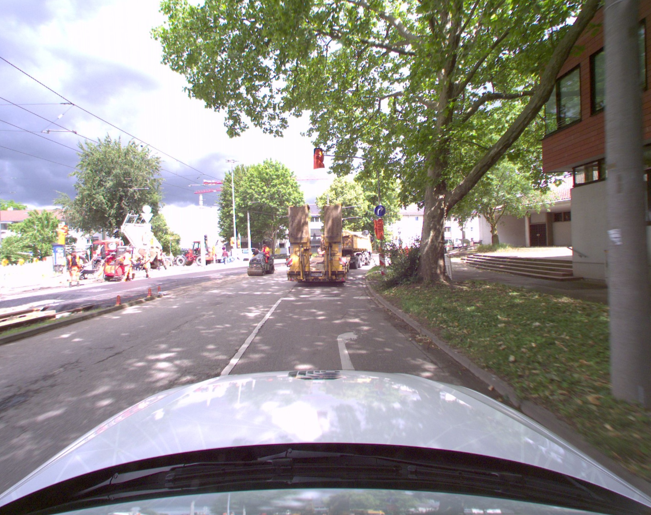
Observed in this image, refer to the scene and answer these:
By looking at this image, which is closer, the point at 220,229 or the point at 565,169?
the point at 565,169

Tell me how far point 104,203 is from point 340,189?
35494 mm

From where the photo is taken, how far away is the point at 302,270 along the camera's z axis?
13317mm

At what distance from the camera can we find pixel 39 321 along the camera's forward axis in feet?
24.7

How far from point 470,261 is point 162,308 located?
18939mm

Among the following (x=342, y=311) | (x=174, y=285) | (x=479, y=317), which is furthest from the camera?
(x=174, y=285)

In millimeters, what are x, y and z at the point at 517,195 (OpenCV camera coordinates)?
(16350, -5277, 28115)

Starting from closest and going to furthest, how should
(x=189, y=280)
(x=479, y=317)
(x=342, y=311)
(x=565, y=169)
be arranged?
(x=479, y=317) < (x=342, y=311) < (x=565, y=169) < (x=189, y=280)

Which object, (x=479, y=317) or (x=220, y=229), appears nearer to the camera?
(x=479, y=317)

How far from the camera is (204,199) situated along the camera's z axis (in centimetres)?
2876

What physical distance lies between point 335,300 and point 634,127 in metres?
8.01

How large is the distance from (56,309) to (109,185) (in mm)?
40924

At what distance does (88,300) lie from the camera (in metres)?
10.3

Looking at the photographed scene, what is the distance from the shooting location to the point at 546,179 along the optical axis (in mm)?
15420

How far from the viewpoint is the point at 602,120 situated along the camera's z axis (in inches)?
112

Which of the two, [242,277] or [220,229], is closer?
[242,277]

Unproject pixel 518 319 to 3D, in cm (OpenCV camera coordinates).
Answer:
(331, 105, 572)

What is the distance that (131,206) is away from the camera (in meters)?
45.0

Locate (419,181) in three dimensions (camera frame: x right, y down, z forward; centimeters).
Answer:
(354, -286, 1231)

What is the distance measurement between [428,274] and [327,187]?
51767 millimetres

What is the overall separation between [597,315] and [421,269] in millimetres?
4977

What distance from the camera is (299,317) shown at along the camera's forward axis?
7.55 meters

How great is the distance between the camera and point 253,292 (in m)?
12.0
